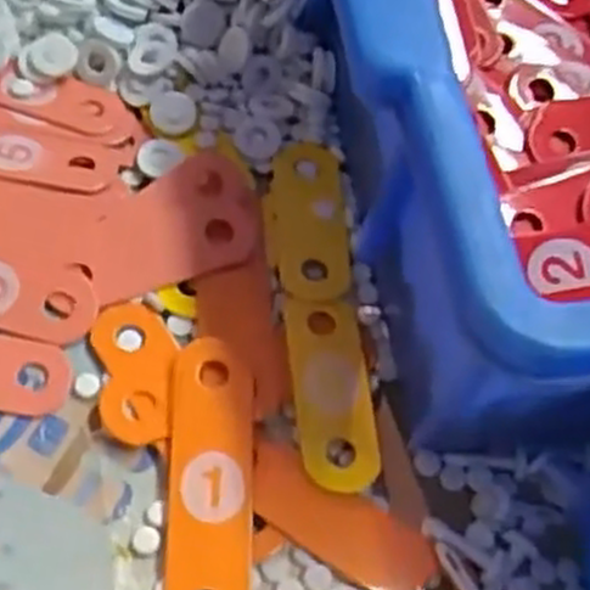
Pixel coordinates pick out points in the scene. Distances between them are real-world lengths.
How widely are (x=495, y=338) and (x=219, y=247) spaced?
0.389ft

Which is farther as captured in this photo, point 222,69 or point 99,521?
point 222,69

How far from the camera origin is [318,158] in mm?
330

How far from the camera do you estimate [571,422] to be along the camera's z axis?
0.279 m

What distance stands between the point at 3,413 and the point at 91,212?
7.1 centimetres

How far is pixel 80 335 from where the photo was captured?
284mm

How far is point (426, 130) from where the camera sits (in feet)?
0.763

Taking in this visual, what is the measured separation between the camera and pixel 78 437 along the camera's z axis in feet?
0.891

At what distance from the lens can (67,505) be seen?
0.857 feet

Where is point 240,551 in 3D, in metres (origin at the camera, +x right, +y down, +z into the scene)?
(-0.015, 0.069, 0.257)

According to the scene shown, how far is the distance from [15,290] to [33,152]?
0.167ft

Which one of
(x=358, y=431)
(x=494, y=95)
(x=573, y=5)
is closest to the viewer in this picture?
(x=358, y=431)

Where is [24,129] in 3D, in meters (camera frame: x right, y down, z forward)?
(-0.090, -0.055, 0.314)

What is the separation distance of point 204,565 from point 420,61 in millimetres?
141

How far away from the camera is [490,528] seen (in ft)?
0.903

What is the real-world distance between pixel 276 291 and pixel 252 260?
0.012 metres

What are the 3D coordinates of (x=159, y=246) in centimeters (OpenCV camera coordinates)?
(-4.2, -1.5, 29.7)

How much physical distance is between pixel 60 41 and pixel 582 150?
17.8 centimetres

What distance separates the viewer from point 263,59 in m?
0.339

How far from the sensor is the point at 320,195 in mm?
321

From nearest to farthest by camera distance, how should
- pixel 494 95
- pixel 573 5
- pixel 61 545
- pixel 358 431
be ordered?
pixel 61 545
pixel 358 431
pixel 494 95
pixel 573 5

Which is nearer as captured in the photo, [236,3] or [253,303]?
[253,303]

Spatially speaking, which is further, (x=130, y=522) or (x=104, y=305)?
(x=104, y=305)
